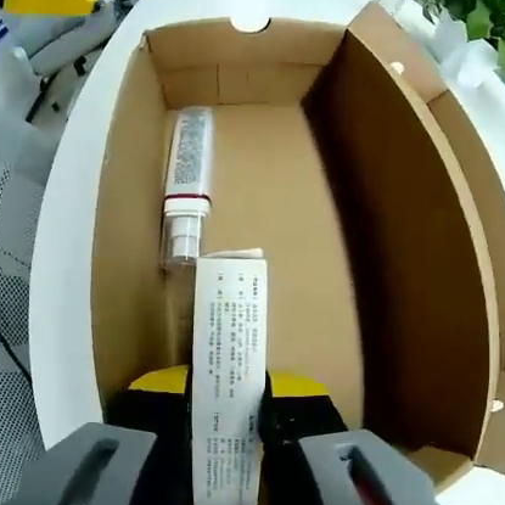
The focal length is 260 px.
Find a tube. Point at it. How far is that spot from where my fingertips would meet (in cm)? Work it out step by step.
Where the fingertips would meet: pixel (249, 352), depth ≈ 12.8 cm
Tube: pixel (188, 181), depth ≈ 15.0 cm
Ahead = object depth - fingertip depth = 15.0 - 12.8 = 2.2 cm
Right of the fingertips ≈ -3.5 cm
Down from the fingertips ≈ -9.5 cm
Distance = √(ahead² + right² + down²) = √(2.2² + (-3.5)² + (-9.5)²) = 10.4 cm
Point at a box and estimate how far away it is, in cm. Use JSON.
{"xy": [355, 172], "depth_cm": 16.7}
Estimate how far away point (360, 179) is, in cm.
16.2
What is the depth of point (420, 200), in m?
0.109
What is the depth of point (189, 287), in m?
0.160
